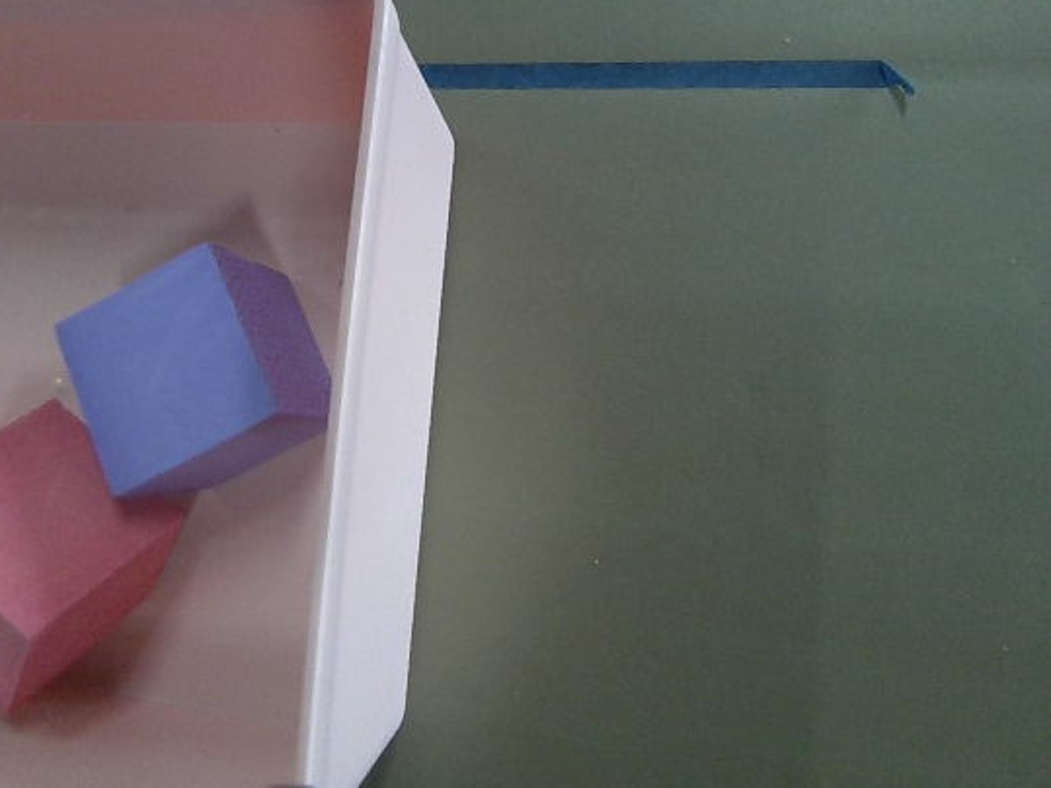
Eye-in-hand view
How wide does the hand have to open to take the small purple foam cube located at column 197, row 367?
8.1 centimetres.
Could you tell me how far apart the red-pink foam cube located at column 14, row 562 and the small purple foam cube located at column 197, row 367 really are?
8.0 centimetres.
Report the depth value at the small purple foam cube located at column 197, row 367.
28.4 centimetres.
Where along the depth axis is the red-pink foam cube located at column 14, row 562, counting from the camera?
27.5 centimetres.
